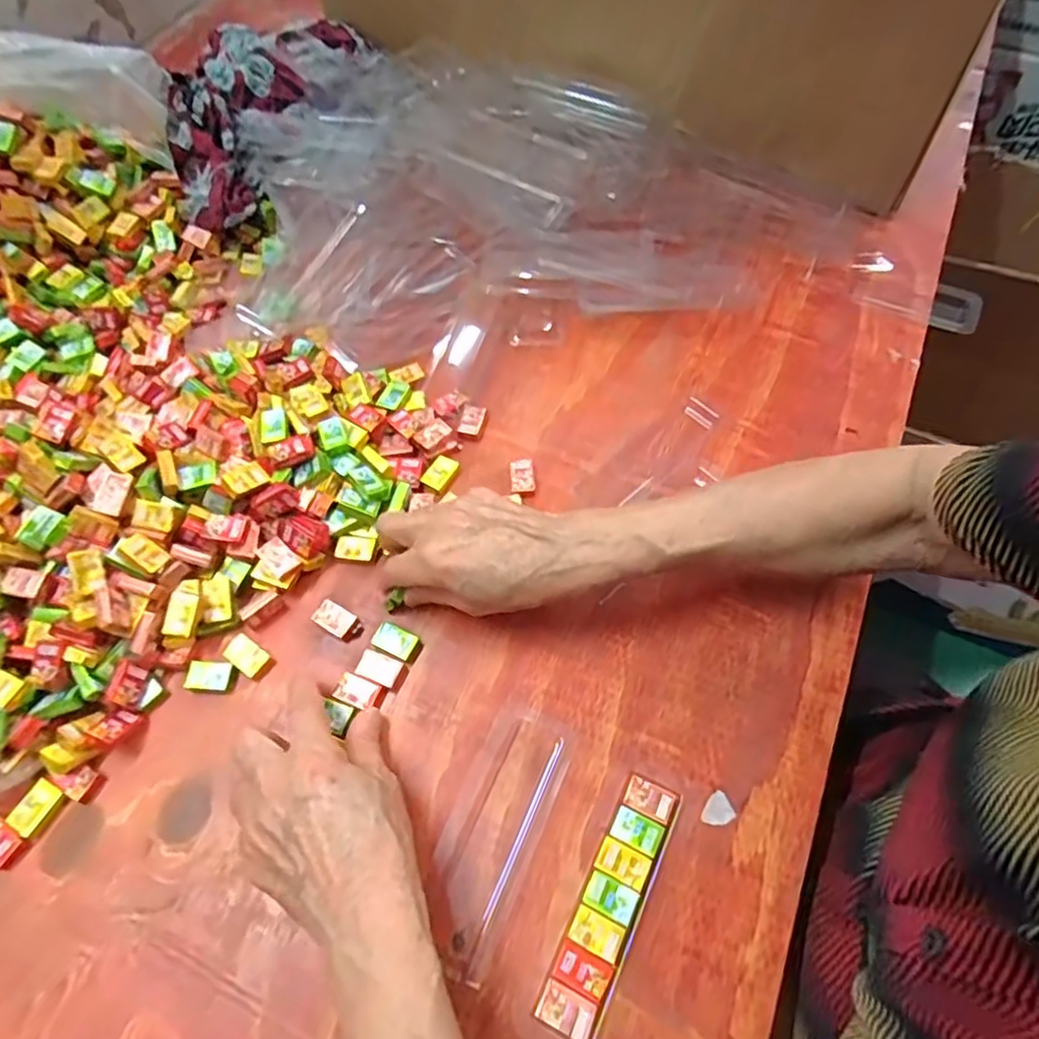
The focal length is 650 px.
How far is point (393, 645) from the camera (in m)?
0.40
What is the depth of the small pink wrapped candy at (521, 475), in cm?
45.0
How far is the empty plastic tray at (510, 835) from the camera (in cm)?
34.5
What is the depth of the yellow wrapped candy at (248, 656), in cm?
39.2
